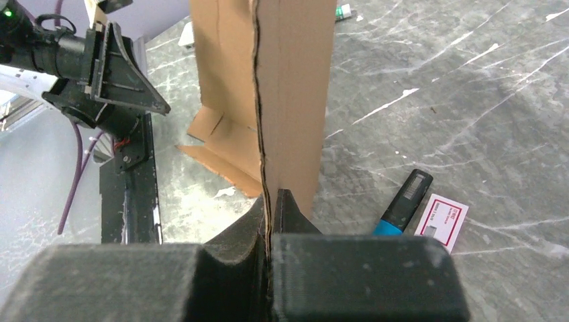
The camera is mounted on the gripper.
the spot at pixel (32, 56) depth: 0.35m.
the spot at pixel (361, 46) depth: 0.46m.
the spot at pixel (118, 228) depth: 0.48m.
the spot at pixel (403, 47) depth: 0.43m.
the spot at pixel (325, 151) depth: 0.40m.
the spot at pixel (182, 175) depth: 0.49m.
